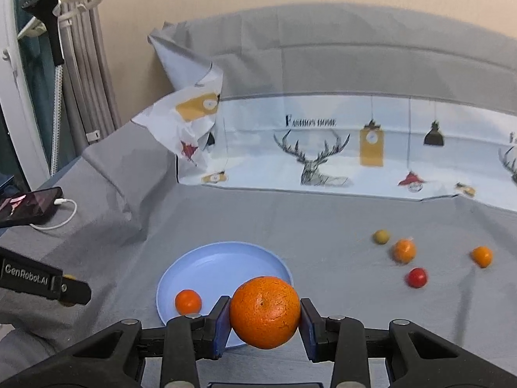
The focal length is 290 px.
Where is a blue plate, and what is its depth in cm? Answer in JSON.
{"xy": [213, 270], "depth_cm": 45.1}
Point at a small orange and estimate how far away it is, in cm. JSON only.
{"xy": [265, 309], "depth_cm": 11.7}
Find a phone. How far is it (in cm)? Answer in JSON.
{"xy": [36, 207], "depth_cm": 33.5}
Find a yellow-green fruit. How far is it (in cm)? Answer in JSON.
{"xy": [382, 237], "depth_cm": 47.9}
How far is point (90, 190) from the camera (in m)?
0.412
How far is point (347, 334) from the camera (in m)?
0.085
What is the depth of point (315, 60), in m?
0.606
